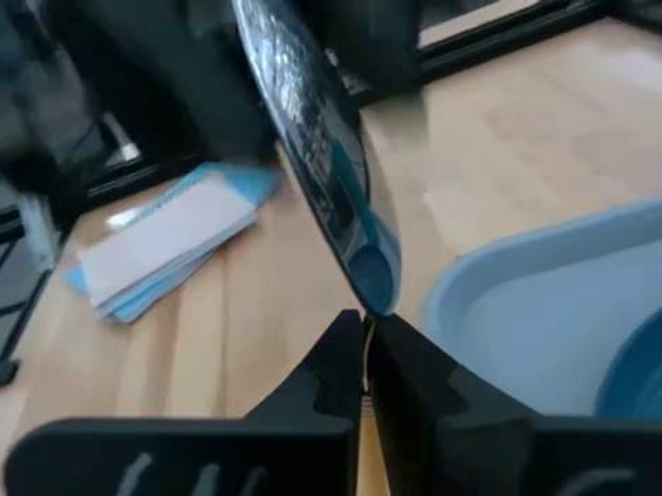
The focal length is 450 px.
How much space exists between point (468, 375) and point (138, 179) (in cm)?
59.1

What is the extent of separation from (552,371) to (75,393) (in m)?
0.350

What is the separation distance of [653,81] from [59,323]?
2.009ft

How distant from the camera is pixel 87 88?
0.426 ft

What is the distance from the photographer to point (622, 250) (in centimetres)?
29.6

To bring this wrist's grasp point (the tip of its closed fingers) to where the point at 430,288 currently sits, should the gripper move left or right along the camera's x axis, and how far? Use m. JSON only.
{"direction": "right", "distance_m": 0.065}

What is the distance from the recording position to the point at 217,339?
34.7 cm

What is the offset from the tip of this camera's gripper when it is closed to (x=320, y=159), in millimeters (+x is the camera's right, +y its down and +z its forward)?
(-9, -36, -25)

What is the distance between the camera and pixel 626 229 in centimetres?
28.9

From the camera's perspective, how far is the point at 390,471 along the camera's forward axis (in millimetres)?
80

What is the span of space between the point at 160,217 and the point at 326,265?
21.3 centimetres

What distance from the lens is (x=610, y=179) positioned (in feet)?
1.136

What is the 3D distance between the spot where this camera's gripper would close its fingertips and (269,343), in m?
0.232

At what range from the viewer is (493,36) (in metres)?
0.558

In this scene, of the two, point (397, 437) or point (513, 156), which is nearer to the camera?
point (397, 437)

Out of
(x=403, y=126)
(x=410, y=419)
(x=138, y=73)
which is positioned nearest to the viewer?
(x=410, y=419)

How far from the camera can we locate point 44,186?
0.142 m

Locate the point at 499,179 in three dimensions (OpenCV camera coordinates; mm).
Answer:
(144, -58, 385)

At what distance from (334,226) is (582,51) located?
0.543 meters

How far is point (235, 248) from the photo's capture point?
16.90 inches

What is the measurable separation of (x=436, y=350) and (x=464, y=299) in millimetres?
232

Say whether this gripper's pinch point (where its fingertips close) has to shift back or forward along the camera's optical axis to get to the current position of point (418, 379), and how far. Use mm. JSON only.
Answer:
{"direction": "back", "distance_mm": 41}

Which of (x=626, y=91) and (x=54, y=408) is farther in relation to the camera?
(x=626, y=91)

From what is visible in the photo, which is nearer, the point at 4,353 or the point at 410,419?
the point at 410,419

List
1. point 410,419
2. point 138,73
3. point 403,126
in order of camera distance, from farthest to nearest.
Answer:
1. point 403,126
2. point 138,73
3. point 410,419

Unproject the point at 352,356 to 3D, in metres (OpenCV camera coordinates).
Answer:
(0.004, 0.019, 0.077)

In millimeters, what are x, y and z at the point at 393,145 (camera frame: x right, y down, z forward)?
(66, -109, 477)
